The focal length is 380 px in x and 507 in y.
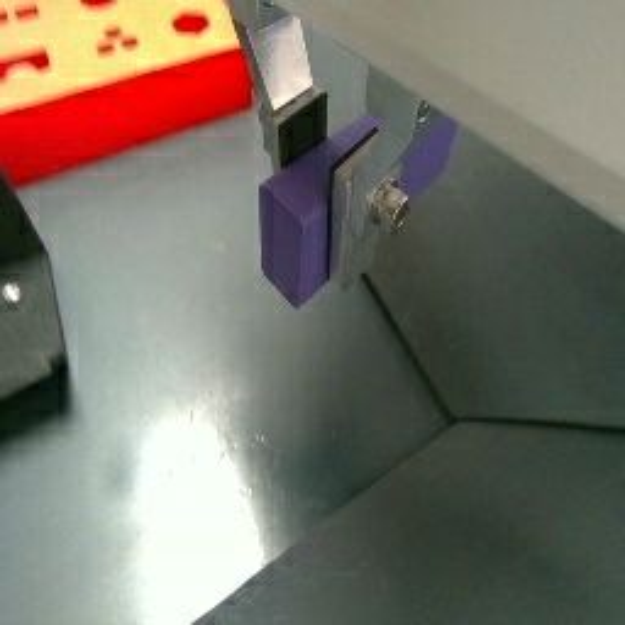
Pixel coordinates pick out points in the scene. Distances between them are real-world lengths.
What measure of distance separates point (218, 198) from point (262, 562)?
0.215 meters

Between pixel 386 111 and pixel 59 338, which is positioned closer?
pixel 386 111

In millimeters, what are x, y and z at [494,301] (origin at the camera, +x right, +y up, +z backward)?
(113, 5, -226)

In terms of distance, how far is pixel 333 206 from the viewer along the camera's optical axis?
0.443ft

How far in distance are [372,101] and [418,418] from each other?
17.8cm

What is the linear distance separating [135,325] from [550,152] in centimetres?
25.8

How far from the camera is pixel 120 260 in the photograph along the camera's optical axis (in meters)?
0.287

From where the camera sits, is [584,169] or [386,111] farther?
[386,111]

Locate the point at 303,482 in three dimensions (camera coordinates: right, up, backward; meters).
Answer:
(-0.001, -0.075, -0.224)

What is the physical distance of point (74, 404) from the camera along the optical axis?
23.6 centimetres

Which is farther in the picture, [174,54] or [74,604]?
[174,54]

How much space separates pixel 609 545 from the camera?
14.4 cm

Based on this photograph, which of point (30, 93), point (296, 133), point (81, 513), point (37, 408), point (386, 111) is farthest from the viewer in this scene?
point (30, 93)

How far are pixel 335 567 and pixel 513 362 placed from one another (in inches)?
5.18

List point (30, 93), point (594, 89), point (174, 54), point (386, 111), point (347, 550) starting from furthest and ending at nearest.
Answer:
1. point (174, 54)
2. point (30, 93)
3. point (347, 550)
4. point (386, 111)
5. point (594, 89)

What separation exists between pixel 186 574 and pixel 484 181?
0.242 meters

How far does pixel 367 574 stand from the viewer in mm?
170

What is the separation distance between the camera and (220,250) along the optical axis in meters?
0.297

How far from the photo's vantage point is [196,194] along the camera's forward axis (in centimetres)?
32.2

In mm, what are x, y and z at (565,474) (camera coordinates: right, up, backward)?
(121, -57, -176)

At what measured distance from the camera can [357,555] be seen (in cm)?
18.0

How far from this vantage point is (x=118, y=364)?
0.249 metres

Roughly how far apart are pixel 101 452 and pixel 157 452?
0.033 meters
